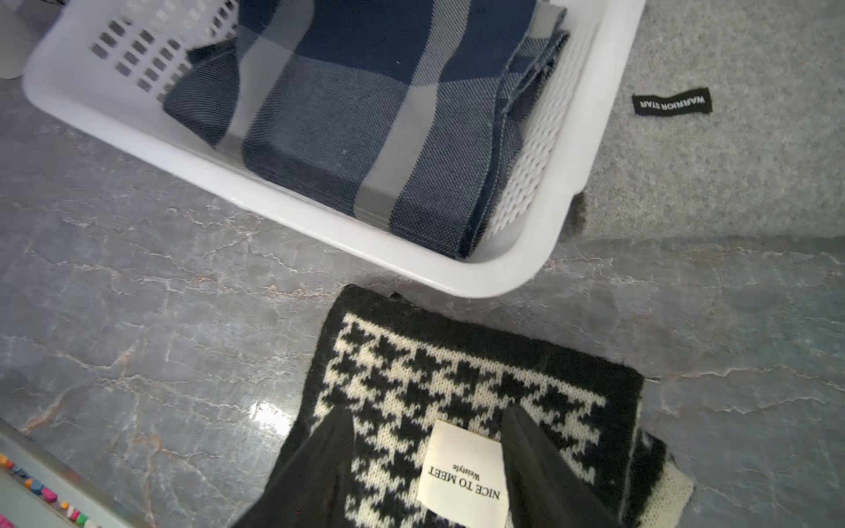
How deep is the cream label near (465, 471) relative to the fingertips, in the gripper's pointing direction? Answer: 37 millimeters
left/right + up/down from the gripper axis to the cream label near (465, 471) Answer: right: 20 millimeters, then down: 84 millimeters
